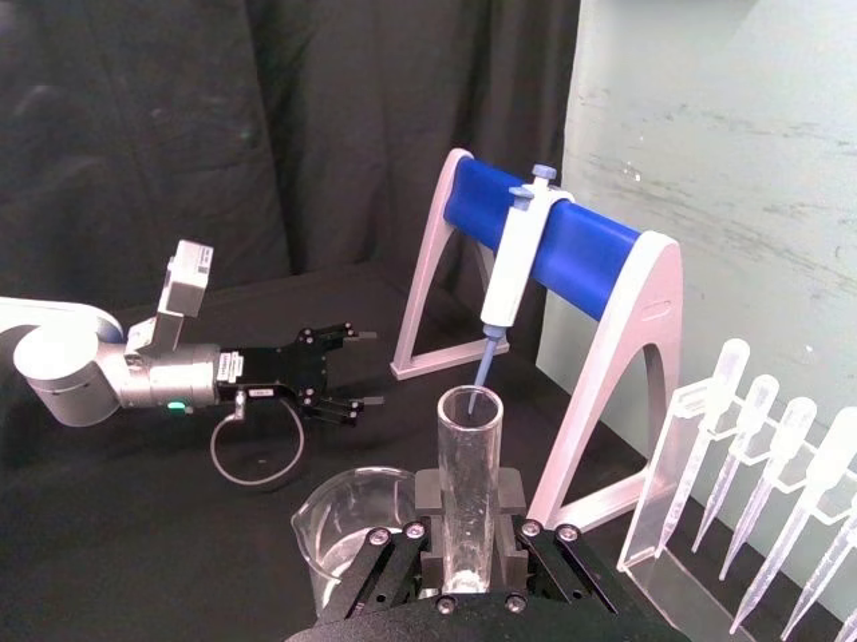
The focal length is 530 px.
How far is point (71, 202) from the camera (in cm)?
73.4
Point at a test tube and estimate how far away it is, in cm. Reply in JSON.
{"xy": [469, 435], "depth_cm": 12.7}
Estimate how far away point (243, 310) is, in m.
0.819
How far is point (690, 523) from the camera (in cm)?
47.5
